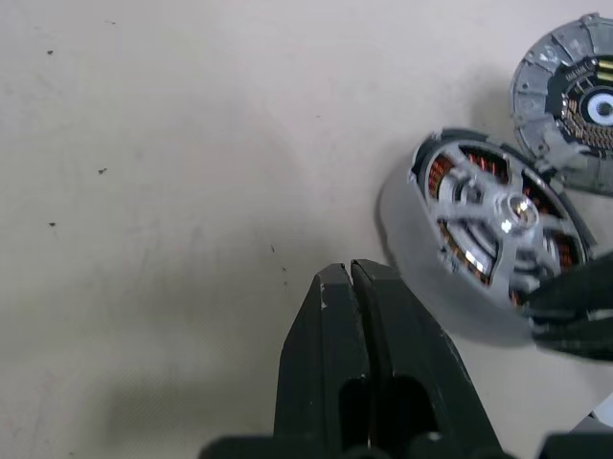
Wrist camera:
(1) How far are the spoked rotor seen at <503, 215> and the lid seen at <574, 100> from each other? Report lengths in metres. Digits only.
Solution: 0.080
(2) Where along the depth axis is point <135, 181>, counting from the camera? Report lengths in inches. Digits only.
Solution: 4.7
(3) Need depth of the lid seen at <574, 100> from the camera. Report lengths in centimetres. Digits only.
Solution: 17.3
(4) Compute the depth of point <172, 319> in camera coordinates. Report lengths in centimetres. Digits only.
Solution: 10.6
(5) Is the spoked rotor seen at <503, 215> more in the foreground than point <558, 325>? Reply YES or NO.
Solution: NO
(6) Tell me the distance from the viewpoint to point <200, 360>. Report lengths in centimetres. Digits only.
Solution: 10.3
